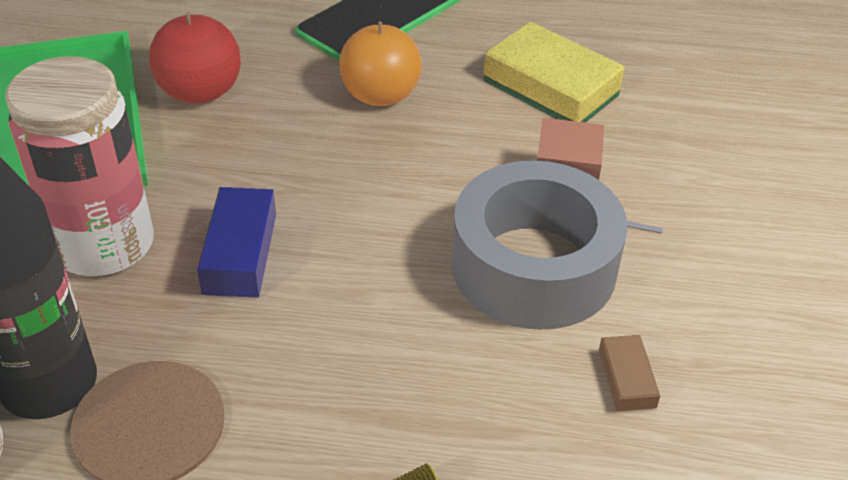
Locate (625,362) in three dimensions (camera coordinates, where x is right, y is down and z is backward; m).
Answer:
(0.126, 0.077, -0.653)

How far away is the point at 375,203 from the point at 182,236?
0.142m

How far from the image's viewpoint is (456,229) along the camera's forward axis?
0.690m

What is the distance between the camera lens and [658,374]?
26.21 inches

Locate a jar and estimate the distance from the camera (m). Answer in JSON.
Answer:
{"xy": [81, 162], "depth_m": 0.639}

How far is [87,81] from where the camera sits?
64.2cm

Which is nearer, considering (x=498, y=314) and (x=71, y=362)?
(x=71, y=362)

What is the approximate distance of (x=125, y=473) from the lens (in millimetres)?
601

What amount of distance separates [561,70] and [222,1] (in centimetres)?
33.0

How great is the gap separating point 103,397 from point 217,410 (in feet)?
0.234

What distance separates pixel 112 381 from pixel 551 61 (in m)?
0.431

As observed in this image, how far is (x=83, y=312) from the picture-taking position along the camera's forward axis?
69.2 cm

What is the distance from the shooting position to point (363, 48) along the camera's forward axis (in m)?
0.816

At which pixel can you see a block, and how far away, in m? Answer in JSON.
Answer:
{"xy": [237, 242], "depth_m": 0.702}

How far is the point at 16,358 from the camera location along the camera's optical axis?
59.0 cm

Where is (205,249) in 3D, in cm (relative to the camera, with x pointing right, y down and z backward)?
(-14.6, 0.6, -69.7)

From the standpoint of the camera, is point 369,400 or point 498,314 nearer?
point 369,400

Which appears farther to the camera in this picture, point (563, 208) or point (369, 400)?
point (563, 208)

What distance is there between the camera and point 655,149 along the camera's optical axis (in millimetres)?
824
